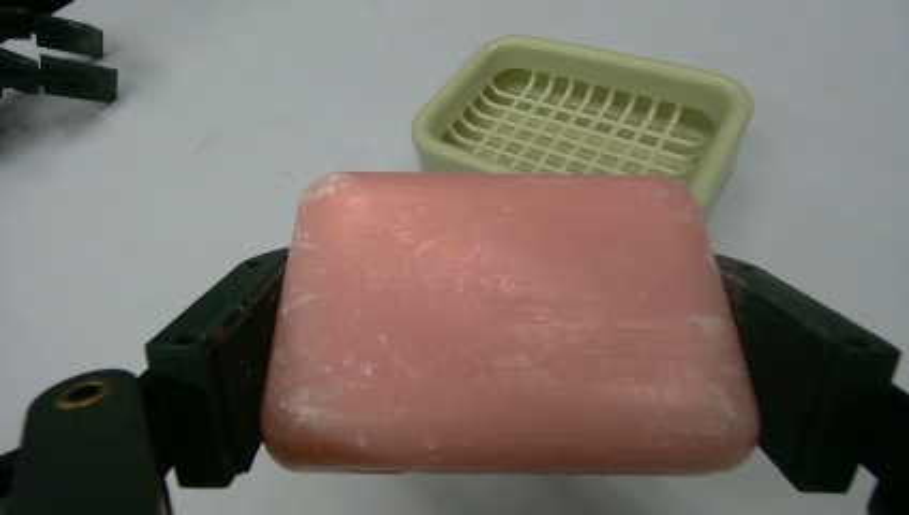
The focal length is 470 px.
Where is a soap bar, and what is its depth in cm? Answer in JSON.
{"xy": [507, 340], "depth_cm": 7.1}
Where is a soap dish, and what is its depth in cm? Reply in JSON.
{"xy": [547, 108], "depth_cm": 21.5}
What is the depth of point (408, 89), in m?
0.270
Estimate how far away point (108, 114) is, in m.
0.322
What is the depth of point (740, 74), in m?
0.226
